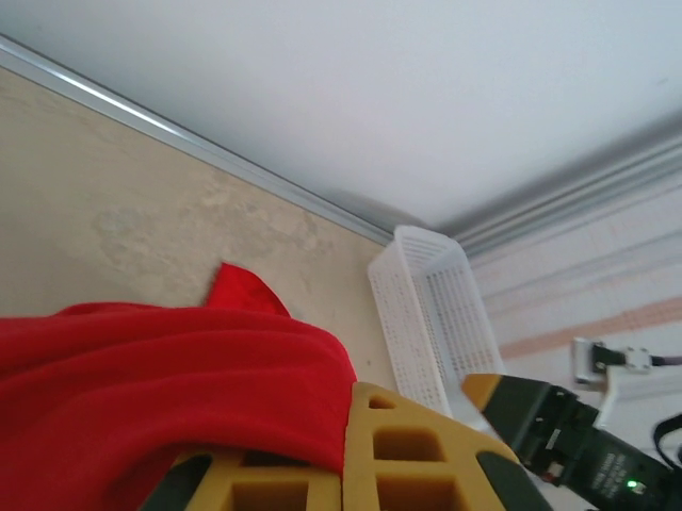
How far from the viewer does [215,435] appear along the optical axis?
6.2 centimetres

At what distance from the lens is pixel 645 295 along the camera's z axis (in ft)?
2.265

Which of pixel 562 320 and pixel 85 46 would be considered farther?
pixel 562 320

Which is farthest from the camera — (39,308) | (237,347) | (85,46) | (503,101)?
(503,101)

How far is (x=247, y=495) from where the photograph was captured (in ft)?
0.195

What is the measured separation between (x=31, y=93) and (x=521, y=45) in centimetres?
61.3

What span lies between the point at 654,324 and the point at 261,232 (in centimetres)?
65.0

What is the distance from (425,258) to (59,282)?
662 mm

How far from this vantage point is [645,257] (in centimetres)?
70.4

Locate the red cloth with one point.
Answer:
(160, 394)

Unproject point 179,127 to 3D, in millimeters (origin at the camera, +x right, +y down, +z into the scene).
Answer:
(-229, -183, 602)

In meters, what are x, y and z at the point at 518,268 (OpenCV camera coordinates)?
(0.373, 0.033, 0.850)

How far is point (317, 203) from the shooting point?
2.474 feet

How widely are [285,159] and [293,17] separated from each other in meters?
0.261

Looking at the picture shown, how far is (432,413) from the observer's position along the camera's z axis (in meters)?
0.076

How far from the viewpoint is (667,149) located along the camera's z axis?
712 mm

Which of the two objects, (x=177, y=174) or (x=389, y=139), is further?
(x=389, y=139)

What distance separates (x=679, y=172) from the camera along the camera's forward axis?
2.301 ft
